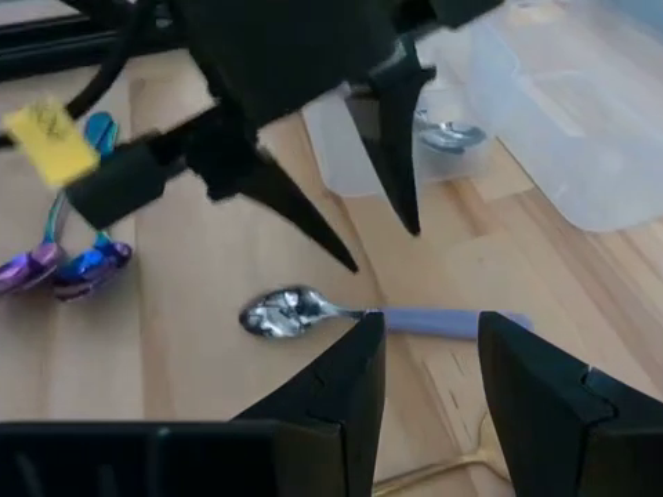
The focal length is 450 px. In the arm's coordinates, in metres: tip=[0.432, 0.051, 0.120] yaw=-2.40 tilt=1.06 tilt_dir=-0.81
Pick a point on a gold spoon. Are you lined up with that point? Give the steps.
Gold spoon: at (486, 456)
Going straight down, the gripper lands at: (425, 470)
Offset right in the image ≈ 0.029 m
Offset up in the image ≈ 0.005 m
Image right, in the arm's axes = (cos(yaw), sin(yaw)) = (cos(-2.40), sin(-2.40)) = (-0.737, -0.675)
Image up, in the arm's axes = (-sin(yaw), cos(yaw)) = (0.675, -0.737)
Move = offset right × image right + offset up × image up = 0.029 × (-0.737, -0.675) + 0.005 × (0.675, -0.737) = (-0.018, -0.023) m
New position = tip + move = (0.432, 0.051) + (-0.018, -0.023) = (0.414, 0.028) m
Length of the move = √((-0.018)² + (-0.023)²) = 0.029 m
Lined up (within 0.02 m)? 0.029 ≥ 0.02, so no
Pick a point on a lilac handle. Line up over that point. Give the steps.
Lilac handle: at (452, 323)
Going straight down, the gripper lands at: (425, 470)
Offset right in the image ≈ 0.019 m
Offset up in the image ≈ 0.075 m
Image right, in the arm's axes = (cos(yaw), sin(yaw)) = (cos(-2.40), sin(-2.40)) = (-0.737, -0.675)
Image up, in the arm's axes = (-sin(yaw), cos(yaw)) = (0.675, -0.737)
Move = offset right × image right + offset up × image up = 0.019 × (-0.737, -0.675) + 0.075 × (0.675, -0.737) = (0.037, -0.068) m
New position = tip + move = (0.432, 0.051) + (0.037, -0.068) = (0.469, -0.017) m
Length of the move = √(0.037² + (-0.068)²) = 0.077 m
Already lined up (within 0.02 m)? 0.077 ≥ 0.02, so no
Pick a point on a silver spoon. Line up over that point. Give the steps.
Silver spoon: at (281, 315)
Going straight down, the gripper lands at: (425, 470)
Offset right in the image ≈ -0.080 m
Offset up in the image ≈ 0.081 m
Image right, in the arm's axes = (cos(yaw), sin(yaw)) = (cos(-2.40), sin(-2.40)) = (-0.737, -0.675)
Image up, in the arm's axes = (-sin(yaw), cos(yaw)) = (0.675, -0.737)
Move = offset right × image right + offset up × image up = -0.080 × (-0.737, -0.675) + 0.081 × (0.675, -0.737) = (0.114, -0.006) m
New position = tip + move = (0.432, 0.051) + (0.114, -0.006) = (0.546, 0.045) m
Length of the move = √(0.114² + (-0.006)²) = 0.114 m
Already lined up (within 0.02 m)? 0.114 ≥ 0.02, so no
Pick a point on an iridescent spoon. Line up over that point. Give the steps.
Iridescent spoon: at (90, 269)
Going straight down, the gripper lands at: (425, 470)
Offset right in the image ≈ -0.191 m
Offset up in the image ≈ 0.100 m
Image right, in the arm's axes = (cos(yaw), sin(yaw)) = (cos(-2.40), sin(-2.40)) = (-0.737, -0.675)
Image up, in the arm's axes = (-sin(yaw), cos(yaw)) = (0.675, -0.737)
Move = offset right × image right + offset up × image up = -0.191 × (-0.737, -0.675) + 0.100 × (0.675, -0.737) = (0.208, 0.055) m
New position = tip + move = (0.432, 0.051) + (0.208, 0.055) = (0.640, 0.106) m
Length of the move = √(0.208² + 0.055²) = 0.215 m
Already lined up (within 0.02 m)? 0.215 ≥ 0.02, so no
